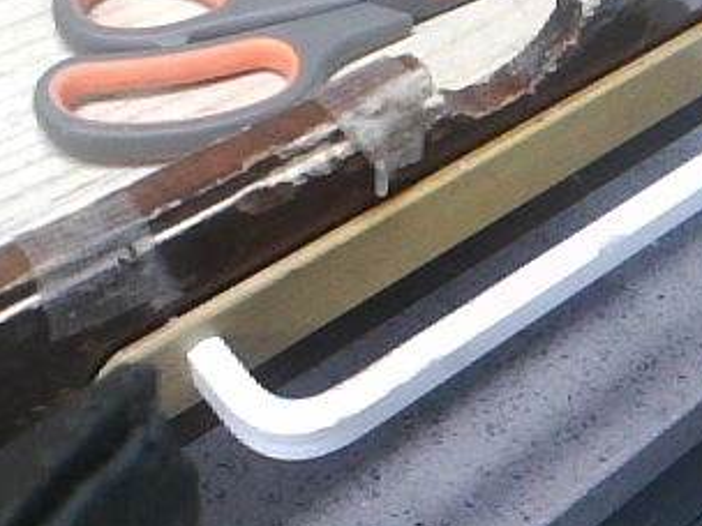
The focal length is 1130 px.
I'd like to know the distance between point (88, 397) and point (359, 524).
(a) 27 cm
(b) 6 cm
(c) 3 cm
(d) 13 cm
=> (a)
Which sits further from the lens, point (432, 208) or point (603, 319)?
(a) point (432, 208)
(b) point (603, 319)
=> (b)
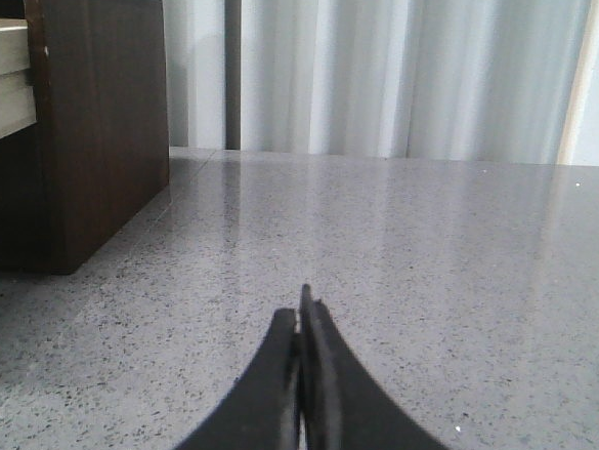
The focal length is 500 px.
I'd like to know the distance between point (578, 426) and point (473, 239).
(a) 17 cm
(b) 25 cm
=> (b)
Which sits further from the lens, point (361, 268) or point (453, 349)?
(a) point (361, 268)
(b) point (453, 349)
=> (a)
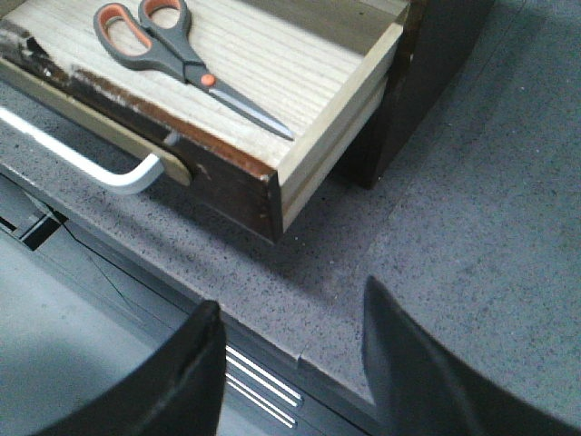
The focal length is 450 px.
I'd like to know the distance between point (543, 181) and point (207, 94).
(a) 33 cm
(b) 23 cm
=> (a)
